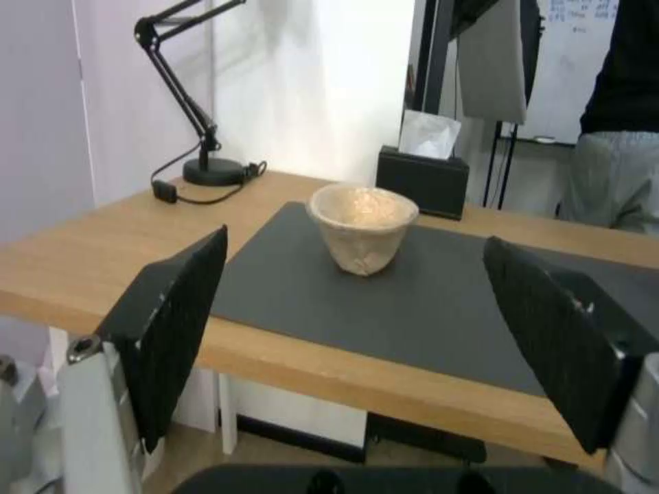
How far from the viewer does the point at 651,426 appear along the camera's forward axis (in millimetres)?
69

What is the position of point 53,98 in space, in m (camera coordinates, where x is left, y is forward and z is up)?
(0.759, 0.917, 0.311)

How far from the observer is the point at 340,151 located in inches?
36.55

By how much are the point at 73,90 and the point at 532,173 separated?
301.6 cm

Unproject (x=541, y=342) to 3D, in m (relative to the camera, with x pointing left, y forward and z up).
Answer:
(-0.063, 0.097, -0.021)

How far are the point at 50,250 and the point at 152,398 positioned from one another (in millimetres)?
511

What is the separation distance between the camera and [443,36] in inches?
36.06

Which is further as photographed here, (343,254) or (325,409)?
(325,409)

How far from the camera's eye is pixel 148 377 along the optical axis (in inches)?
3.25

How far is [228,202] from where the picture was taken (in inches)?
27.30

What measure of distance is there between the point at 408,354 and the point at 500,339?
116 mm

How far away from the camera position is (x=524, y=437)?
28.8 cm

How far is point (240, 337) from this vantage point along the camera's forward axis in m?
0.35

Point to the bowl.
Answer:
(362, 226)

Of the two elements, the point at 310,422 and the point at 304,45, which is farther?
the point at 310,422

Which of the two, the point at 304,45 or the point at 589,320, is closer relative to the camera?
the point at 589,320

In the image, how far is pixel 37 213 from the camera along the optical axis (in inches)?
36.13

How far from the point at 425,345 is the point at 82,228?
53.3 centimetres
